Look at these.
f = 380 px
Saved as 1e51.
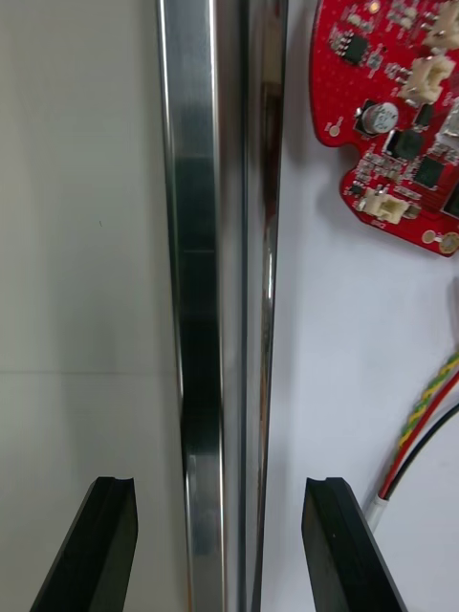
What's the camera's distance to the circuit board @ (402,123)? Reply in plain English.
The circuit board @ (402,123) sits 87 mm from the camera.
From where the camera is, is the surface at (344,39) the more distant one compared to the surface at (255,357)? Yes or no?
no
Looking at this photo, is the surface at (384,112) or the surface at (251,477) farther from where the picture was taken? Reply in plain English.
Of the surface at (384,112) and the surface at (251,477), the more distant from the viewpoint is the surface at (251,477).
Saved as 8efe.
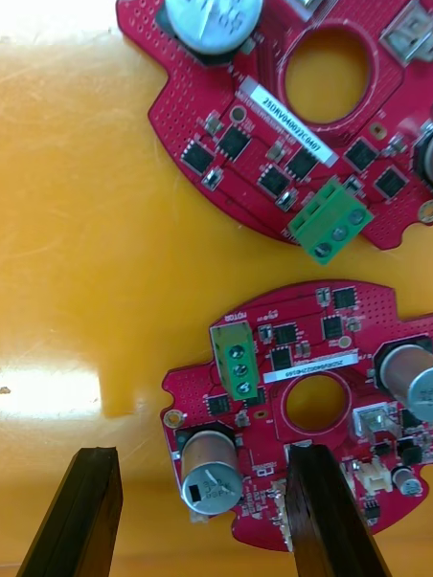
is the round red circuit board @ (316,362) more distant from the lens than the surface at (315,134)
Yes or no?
yes
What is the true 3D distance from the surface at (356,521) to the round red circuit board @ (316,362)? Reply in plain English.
Measured in 3D, the distance from the surface at (356,521) to the round red circuit board @ (316,362) is 41 mm.
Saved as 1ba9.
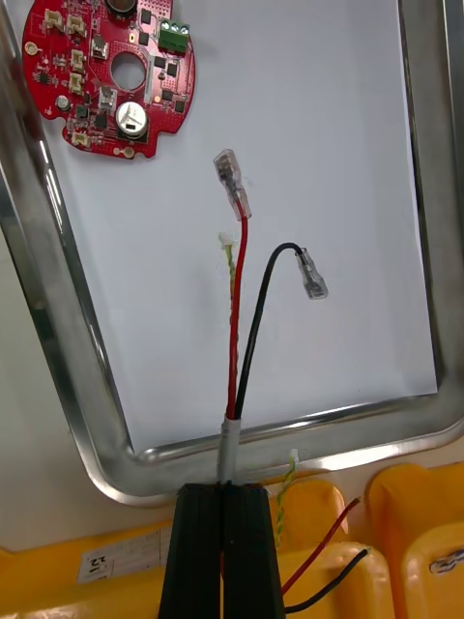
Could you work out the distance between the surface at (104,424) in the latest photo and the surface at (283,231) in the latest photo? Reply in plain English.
The 3D distance between the surface at (104,424) in the latest photo and the surface at (283,231) in the latest photo comes to 168 mm.
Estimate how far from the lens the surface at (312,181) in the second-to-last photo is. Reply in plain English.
From where the picture was taken, the surface at (312,181) in the second-to-last photo is about 91 mm away.
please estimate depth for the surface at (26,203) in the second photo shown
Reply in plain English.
The surface at (26,203) in the second photo shown appears at a camera distance of 89 mm.
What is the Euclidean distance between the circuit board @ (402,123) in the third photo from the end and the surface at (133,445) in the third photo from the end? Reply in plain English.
The distance separating the circuit board @ (402,123) in the third photo from the end and the surface at (133,445) in the third photo from the end is roughly 127 mm.
